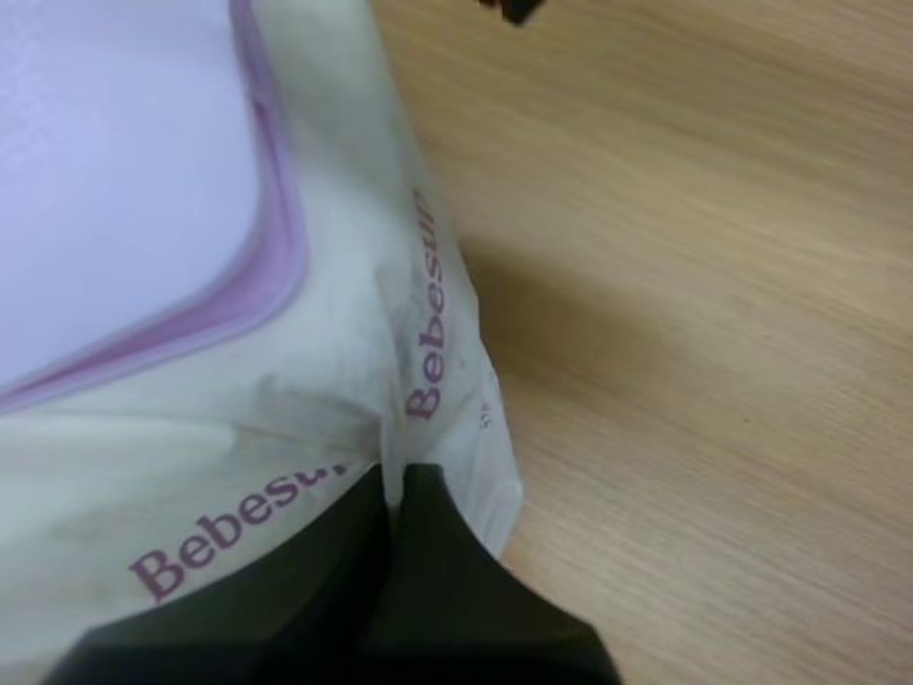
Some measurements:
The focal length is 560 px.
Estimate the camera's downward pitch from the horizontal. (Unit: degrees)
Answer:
71
